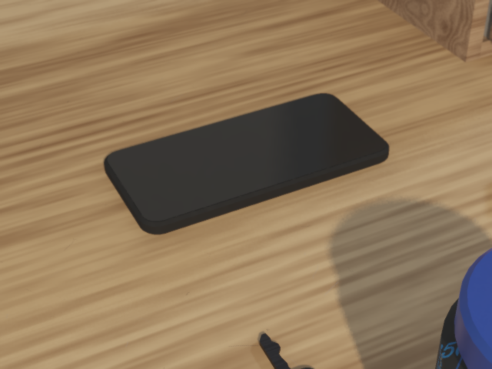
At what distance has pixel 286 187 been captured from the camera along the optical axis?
0.45 metres

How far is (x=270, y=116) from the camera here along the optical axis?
49.4 cm

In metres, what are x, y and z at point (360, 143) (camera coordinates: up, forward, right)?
(0.022, 0.472, 0.062)

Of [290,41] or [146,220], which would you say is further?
[290,41]

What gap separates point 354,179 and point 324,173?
0.060 ft

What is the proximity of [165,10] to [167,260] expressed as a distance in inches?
10.25

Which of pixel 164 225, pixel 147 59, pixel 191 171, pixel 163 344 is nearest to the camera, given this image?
pixel 163 344

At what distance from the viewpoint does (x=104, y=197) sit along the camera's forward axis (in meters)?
0.45

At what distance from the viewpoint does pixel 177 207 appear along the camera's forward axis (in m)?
0.43

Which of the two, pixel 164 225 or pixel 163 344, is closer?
pixel 163 344

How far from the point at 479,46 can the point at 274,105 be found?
140mm

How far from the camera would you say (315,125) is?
19.14 inches

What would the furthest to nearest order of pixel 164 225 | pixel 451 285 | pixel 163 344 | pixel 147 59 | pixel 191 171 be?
pixel 147 59
pixel 191 171
pixel 164 225
pixel 451 285
pixel 163 344

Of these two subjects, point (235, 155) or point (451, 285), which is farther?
point (235, 155)

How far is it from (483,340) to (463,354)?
0.040ft

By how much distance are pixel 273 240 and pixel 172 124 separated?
11.6 cm

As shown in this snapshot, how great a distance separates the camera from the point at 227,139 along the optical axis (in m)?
0.48

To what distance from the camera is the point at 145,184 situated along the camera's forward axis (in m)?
0.45

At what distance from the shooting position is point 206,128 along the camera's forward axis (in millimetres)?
485

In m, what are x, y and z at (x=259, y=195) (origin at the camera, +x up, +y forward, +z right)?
(-0.006, 0.441, 0.007)

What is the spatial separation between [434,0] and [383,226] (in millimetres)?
202

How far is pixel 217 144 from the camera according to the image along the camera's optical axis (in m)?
0.47

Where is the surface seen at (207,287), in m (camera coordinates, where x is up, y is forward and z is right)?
(-0.047, 0.398, -0.017)
